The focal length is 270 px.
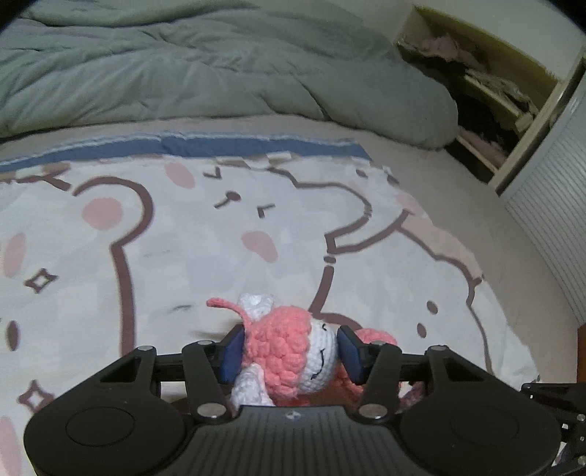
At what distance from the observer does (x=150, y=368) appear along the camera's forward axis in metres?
0.08

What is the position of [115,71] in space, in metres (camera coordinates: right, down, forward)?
(-0.309, -0.341, 0.305)

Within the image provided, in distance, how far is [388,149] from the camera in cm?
65.7

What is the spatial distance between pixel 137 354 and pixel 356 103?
742 millimetres

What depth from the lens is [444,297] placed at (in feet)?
1.08

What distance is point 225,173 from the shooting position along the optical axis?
12.66 inches

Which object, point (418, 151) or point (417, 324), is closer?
point (417, 324)

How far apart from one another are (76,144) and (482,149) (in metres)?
1.31

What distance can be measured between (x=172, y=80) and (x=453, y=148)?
1.07 metres

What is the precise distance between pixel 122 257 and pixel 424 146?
0.96 metres

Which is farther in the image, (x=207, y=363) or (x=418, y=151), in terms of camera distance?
(x=418, y=151)

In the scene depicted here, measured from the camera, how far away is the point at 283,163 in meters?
0.38

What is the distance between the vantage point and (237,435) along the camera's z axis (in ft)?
0.17

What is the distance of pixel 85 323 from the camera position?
0.16 meters

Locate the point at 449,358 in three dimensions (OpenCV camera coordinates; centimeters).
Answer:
(5.6, 3.3, 8.3)

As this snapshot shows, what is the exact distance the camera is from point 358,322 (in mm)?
260

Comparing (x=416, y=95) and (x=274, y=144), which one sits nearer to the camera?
(x=274, y=144)

